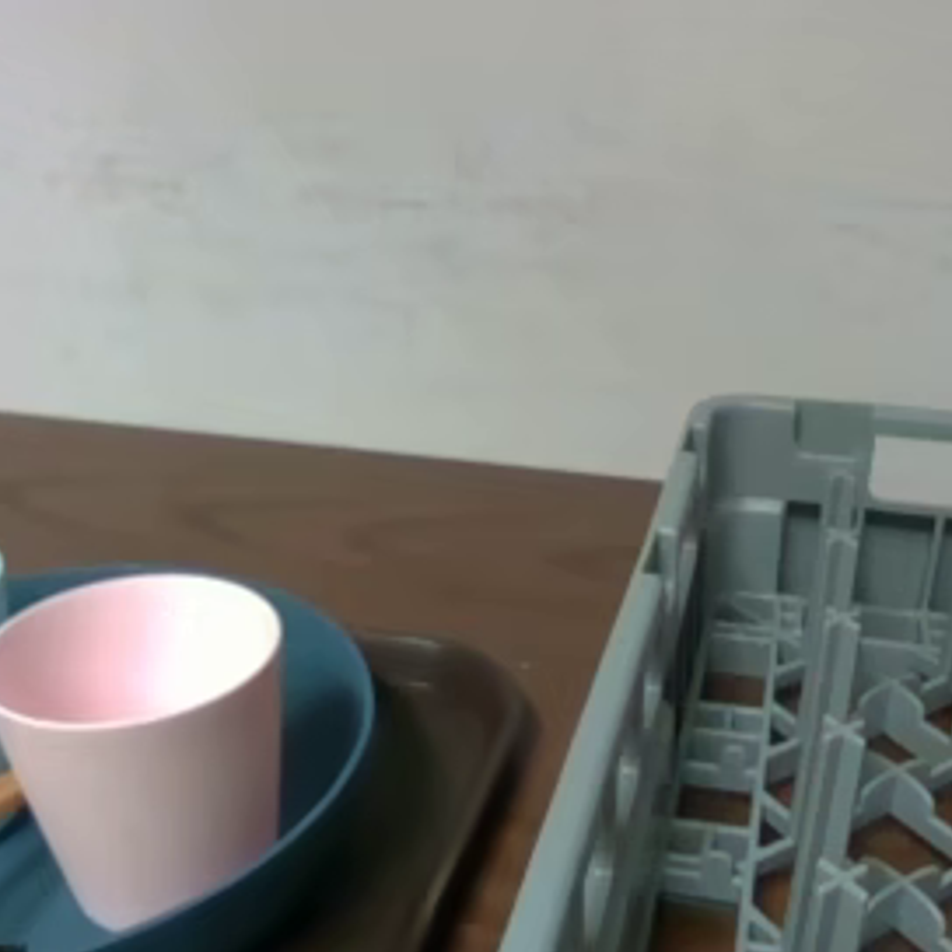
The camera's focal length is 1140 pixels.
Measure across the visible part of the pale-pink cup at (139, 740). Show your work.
Actual span ~ 6.7 cm
Edges: (28, 793), (279, 675)
Span in the image = sqrt((279 - 28)**2 + (793 - 675)**2) = 277 px
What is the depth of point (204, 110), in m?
0.588
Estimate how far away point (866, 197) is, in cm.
53.8
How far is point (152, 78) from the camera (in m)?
0.587
